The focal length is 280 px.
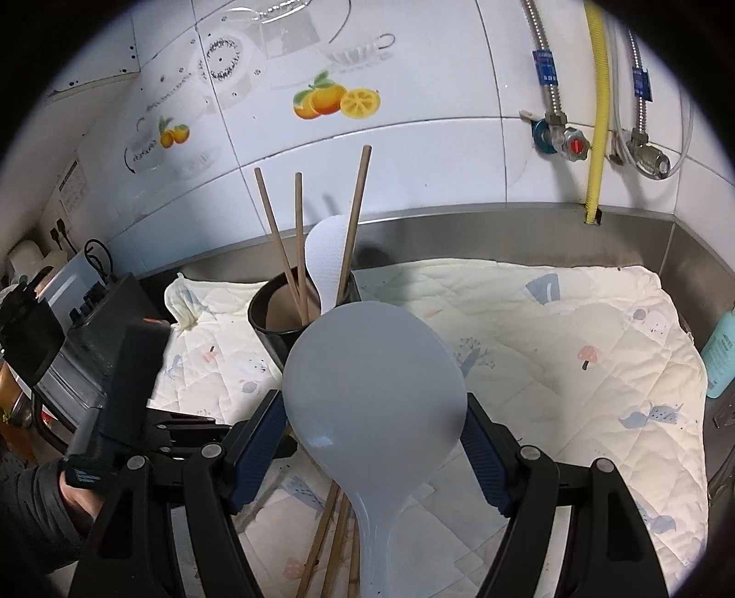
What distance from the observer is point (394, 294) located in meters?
0.364

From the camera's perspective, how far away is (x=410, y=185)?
1.014ft

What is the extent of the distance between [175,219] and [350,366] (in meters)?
0.456

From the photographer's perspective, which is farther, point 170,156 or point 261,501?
point 170,156

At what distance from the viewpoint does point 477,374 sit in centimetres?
26.4

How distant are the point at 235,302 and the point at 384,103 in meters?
0.363

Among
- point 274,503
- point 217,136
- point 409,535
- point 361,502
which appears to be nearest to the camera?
point 361,502

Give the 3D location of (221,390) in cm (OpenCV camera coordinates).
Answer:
(-19.3, 9.5, 32.2)

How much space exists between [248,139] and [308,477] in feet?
1.278

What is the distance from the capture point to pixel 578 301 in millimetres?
284

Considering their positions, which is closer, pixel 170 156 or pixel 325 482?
pixel 325 482

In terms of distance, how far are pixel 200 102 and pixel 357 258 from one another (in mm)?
318

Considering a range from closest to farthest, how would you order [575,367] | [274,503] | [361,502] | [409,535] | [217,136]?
[361,502] < [409,535] < [274,503] < [575,367] < [217,136]

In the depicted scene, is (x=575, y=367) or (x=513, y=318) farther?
(x=513, y=318)

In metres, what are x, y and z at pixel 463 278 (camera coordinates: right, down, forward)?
(0.115, -0.048, 0.329)

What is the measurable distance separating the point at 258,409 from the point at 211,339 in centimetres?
37.9

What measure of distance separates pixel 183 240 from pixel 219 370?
0.796 ft

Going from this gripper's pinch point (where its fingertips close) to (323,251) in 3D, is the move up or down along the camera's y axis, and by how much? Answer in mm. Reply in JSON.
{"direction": "up", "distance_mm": 99}

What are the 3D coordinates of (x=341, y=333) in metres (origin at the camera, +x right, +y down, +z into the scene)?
(-0.011, 0.006, 0.106)

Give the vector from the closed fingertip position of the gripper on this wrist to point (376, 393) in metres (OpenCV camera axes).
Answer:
(0.002, -0.008, -0.027)

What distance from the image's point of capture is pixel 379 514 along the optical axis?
0.319ft

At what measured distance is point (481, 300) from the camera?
0.323 metres

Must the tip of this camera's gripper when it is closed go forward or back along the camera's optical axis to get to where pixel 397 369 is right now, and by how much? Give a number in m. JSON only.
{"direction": "back", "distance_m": 0.027}

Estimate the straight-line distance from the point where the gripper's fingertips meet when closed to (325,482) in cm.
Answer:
14.5

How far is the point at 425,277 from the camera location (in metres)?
0.345

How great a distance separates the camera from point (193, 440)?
0.173 metres

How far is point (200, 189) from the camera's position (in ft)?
1.096
